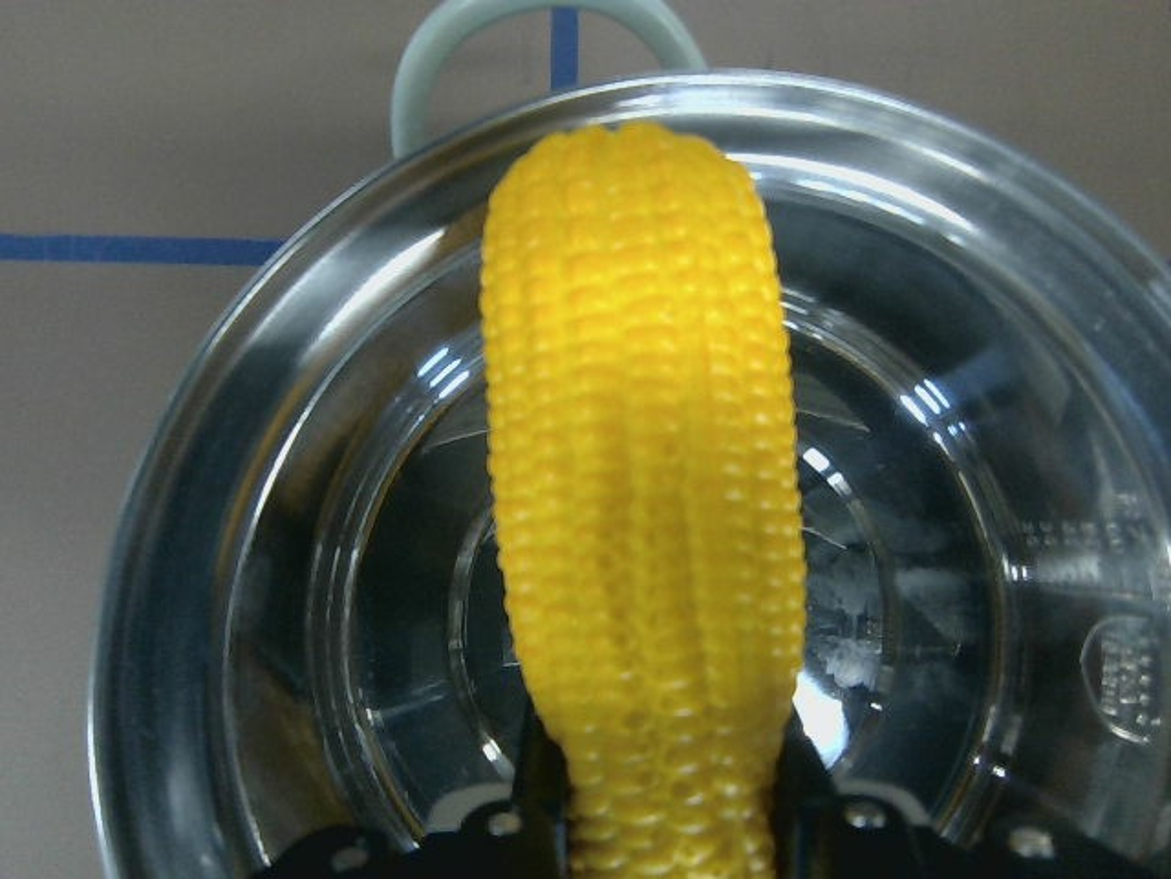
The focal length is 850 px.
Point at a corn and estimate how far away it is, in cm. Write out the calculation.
Location: (644, 466)
Edge pixels: (494, 513), (797, 492)
Size in the image = sqrt((797 - 494)^2 + (513 - 492)^2) = 304 px
Actual size: about 4.7 cm
Distance = focal length * actual size / size in the image = 850 * 4.7 / 304 = 13.1 cm
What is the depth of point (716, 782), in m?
0.121
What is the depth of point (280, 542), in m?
0.191
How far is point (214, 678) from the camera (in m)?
0.172
